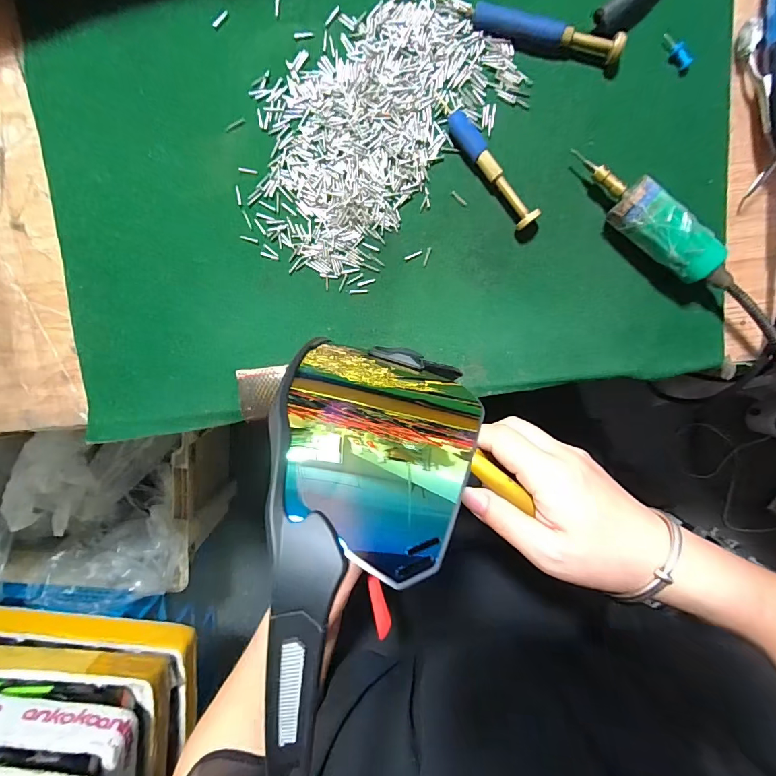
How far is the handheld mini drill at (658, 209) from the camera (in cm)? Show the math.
Endpoints: (573, 152), (722, 271)
Real span ≈ 11.3 cm
Apparent span = sqrt((722 - 573)^2 + (271 - 152)^2) = 191 px
Focal length ≈ 400 px
Distance from the camera = focal length * real span / apparent span = 400 * 11.3 / 191 = 23.7 cm
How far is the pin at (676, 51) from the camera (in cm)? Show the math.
Endpoints: (664, 33), (687, 70)
Real span ≈ 2.5 cm
Apparent span = sqrt((687 - 664)^2 + (70 - 33)^2) = 44 px
Distance from the camera = focal length * real span / apparent span = 400 * 2.5 / 44 = 22.7 cm
